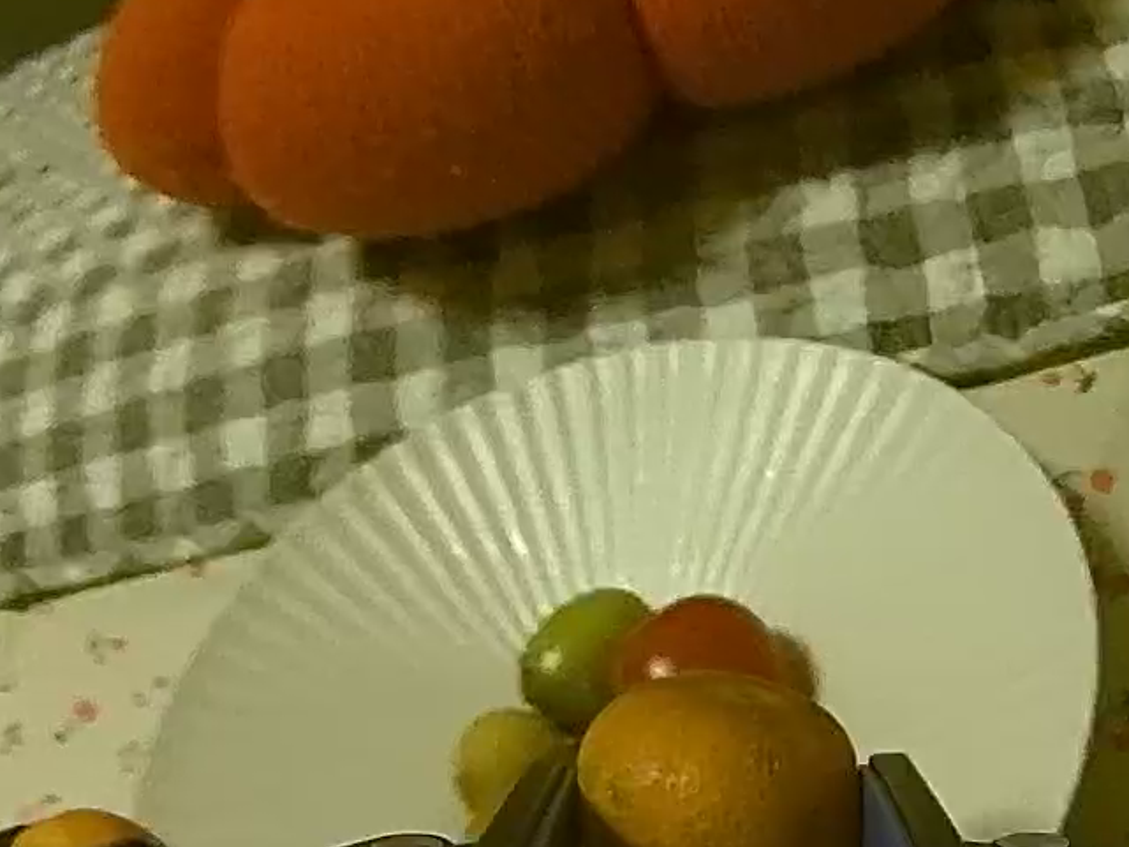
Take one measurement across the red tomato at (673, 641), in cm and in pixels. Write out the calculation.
Real size ≈ 3.2 cm
Opposite edges: (619, 644), (773, 637)
Size in pixels = √((773 - 619)² + (644 - 637)²) = 154 px
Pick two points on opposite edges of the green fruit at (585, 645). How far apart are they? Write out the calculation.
Real size ≈ 3.2 cm
Opposite edges: (540, 710), (626, 589)
Size in pixels = √((626 - 540)² + (710 - 589)²) = 148 px
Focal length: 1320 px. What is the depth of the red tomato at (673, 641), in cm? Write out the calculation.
Distance = focal length · real size / size in pixels = 1320 · 3.2 / 154 = 27.4 cm
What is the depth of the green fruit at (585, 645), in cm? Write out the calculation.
Distance = focal length · real size / size in pixels = 1320 · 3.2 / 148 = 28.5 cm
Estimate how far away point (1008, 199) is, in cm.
33.1
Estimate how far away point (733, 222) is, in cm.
35.7
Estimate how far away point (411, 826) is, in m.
0.28
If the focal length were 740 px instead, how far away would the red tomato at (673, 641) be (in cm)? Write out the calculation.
Distance = focal length · real size / size in pixels = 740 · 3.2 / 154 = 15.4 cm
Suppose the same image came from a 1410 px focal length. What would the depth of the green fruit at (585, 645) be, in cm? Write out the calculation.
Distance = focal length · real size / size in pixels = 1410 · 3.2 / 148 = 30.5 cm
